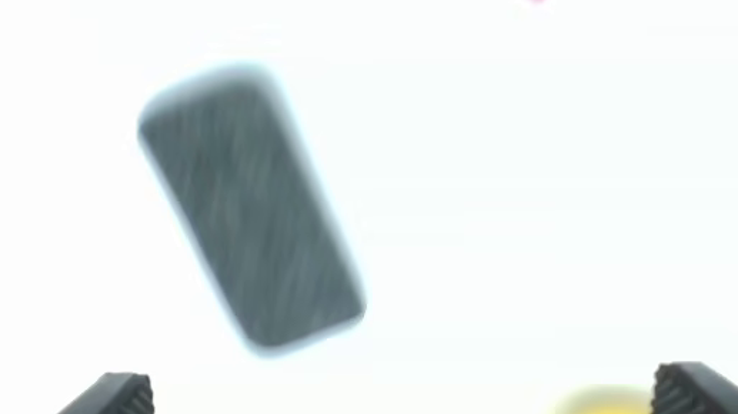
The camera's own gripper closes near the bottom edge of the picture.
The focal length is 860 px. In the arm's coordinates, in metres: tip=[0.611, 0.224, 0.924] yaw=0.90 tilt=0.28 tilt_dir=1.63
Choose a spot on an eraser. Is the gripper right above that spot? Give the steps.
Eraser: pixel (251, 207)
Going straight down, the gripper lands at: (277, 154)
Error right in the picture ~ -0.009 m
Error up in the picture ~ -0.019 m
Picture right, in the arm's axes = (cos(yaw), sin(yaw)) = (cos(0.90), sin(0.90)) = (0.622, 0.783)
Picture up, in the arm's axes = (-sin(yaw), cos(yaw)) = (-0.783, 0.622)
Move = error right * picture right + error up * picture up = -0.009 * (0.622, 0.783) + (-0.019) * (-0.783, 0.622) = (0.009, -0.019) m
Target = tip + move = (0.611, 0.224) + (0.009, -0.019) = (0.620, 0.205) m
Distance to move = sqrt(0.009**2 + (-0.019)**2) = 0.021 m
Lined up (within 0.02 m)? 0.021 >= 0.02, so no
